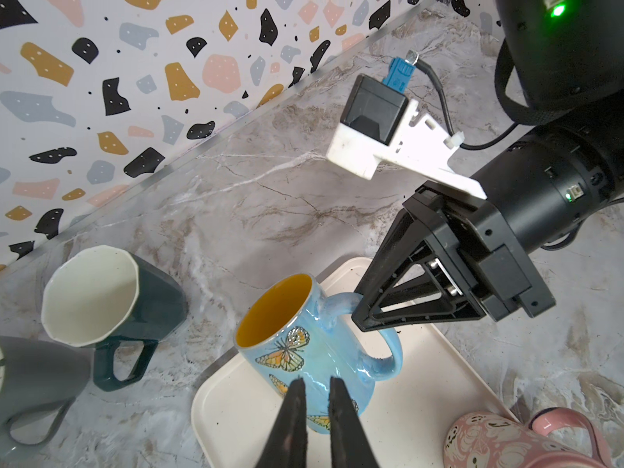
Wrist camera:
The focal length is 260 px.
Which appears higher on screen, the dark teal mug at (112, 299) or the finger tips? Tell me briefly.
In the photo, the dark teal mug at (112, 299) appears higher than the finger tips.
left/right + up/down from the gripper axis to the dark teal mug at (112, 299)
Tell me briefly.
Shift 0.222 m left and 0.089 m down.
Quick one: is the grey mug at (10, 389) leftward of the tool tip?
Yes.
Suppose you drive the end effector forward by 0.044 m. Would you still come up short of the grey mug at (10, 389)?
Yes.
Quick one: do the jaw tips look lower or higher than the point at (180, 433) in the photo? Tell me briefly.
The jaw tips are higher in the photo.
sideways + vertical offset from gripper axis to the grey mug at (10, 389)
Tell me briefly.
It's 0.261 m left and 0.114 m down.
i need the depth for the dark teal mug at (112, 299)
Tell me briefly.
Roughly 0.286 m from the viewpoint.
